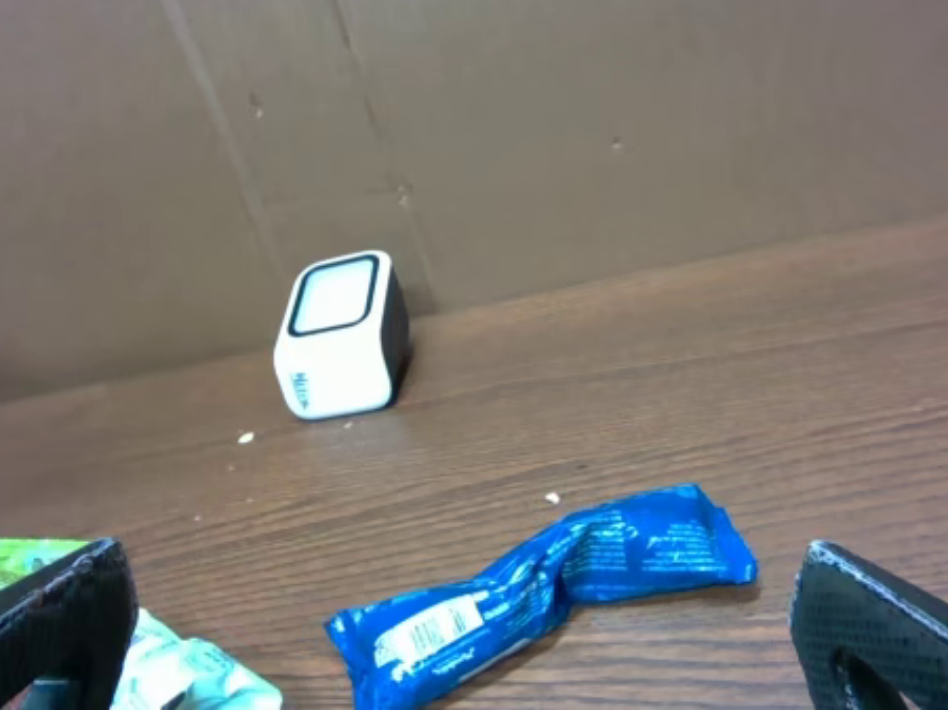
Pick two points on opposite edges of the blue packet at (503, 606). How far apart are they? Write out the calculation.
True span ≈ 18.1 cm
Edges: (346, 665), (729, 522)
Apparent span = sqrt((729 - 346)^2 + (665 - 522)^2) = 409 px
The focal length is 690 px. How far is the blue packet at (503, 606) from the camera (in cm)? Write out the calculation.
Depth = focal length * true span / apparent span = 690 * 18.1 / 409 = 30.5 cm
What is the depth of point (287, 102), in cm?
59.8
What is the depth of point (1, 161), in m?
0.666
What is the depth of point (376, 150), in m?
0.607
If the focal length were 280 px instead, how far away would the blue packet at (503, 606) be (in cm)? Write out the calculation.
Depth = focal length * true span / apparent span = 280 * 18.1 / 409 = 12.4 cm
